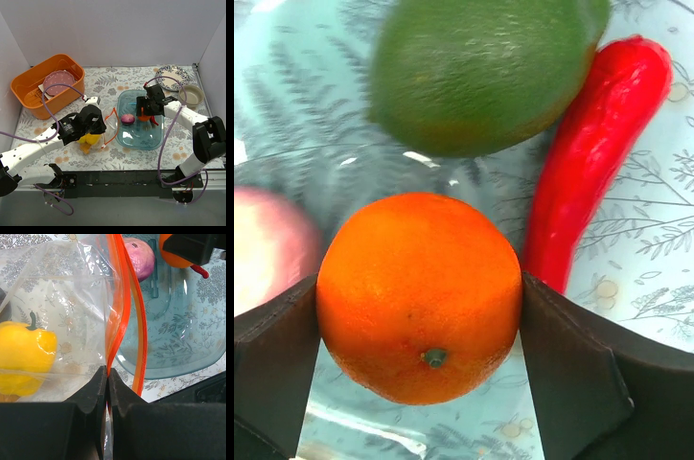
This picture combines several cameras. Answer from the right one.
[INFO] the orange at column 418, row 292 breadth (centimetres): 7
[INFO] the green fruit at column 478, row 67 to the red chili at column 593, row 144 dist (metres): 0.06
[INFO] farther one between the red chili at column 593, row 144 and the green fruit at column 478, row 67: red chili
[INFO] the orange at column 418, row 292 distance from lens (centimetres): 11
